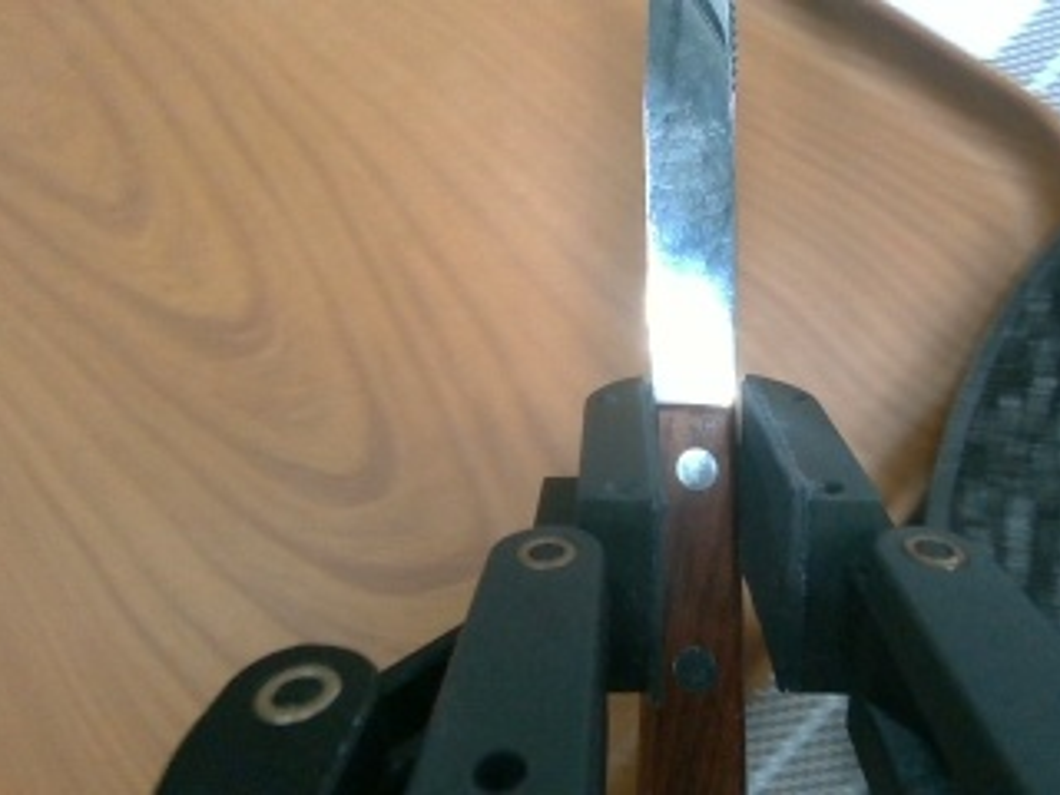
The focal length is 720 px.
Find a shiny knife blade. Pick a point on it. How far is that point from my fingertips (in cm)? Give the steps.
Where the fingertips would meet: at (684, 452), depth: about 11.2 cm
Shiny knife blade: at (690, 81), depth: about 10.0 cm
Ahead = object depth - fingertip depth = 10.0 - 11.2 = -1.2 cm
Right of the fingertips: about 0.0 cm
Down from the fingertips: about -5.3 cm
Total distance = sqrt(ahead^2 + right^2 + down^2) = sqrt((-1.2)^2 + 0.0^2 + (-5.3)^2) = 5.4 cm
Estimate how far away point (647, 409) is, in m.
0.093
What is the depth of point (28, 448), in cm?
16.1
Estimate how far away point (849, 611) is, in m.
0.075
